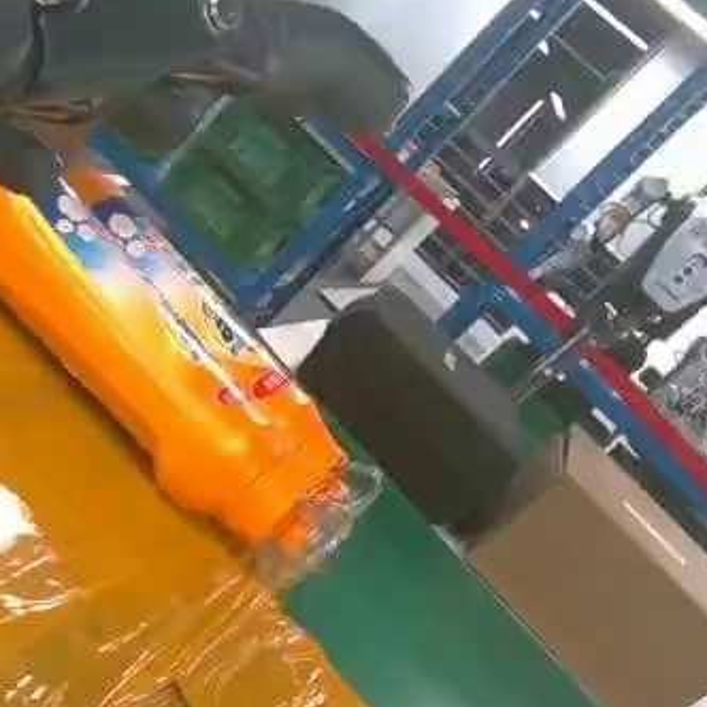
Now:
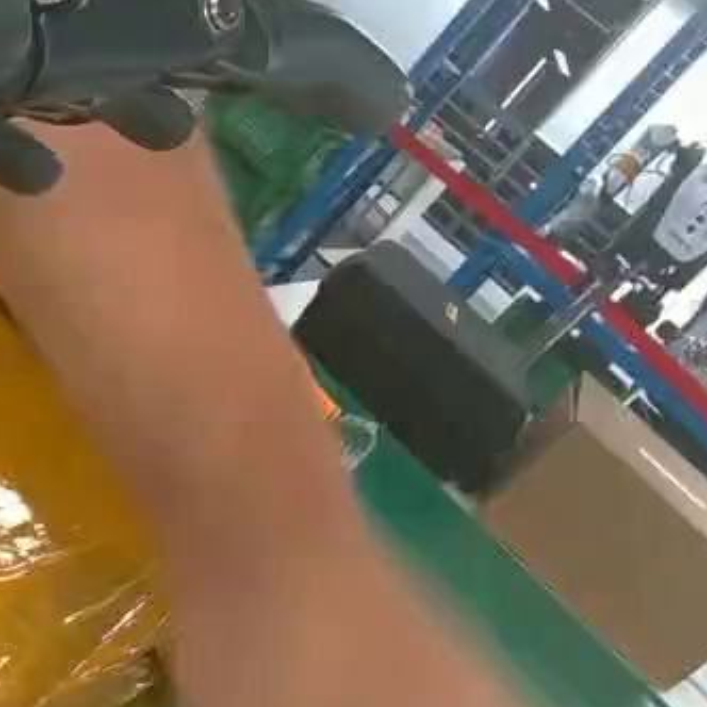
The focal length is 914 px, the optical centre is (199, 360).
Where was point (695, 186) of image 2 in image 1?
[684, 238]
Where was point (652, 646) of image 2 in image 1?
[629, 696]
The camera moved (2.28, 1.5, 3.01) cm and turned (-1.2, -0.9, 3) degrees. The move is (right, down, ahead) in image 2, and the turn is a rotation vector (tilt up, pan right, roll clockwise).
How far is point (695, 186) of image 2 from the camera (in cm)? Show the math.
Same point in image 1: (684, 238)
Lens distortion: small
Corrected for the turn = (684, 238) rotated by (1.2, 0.9, -3) degrees = (697, 191)
Shift in y = 191 - 186 = 5 px, too small to triangulate
Depth by eye ~ 317.9 cm
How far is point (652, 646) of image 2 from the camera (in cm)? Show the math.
Same point in image 1: (629, 696)
Lens distortion: small
Corrected for the turn = (629, 696) rotated by (1.2, 0.9, -3) degrees = (660, 654)
Shift in x = 660 - 652 = 8 px, too small to triangulate
Depth by eye ~ 76.5 cm
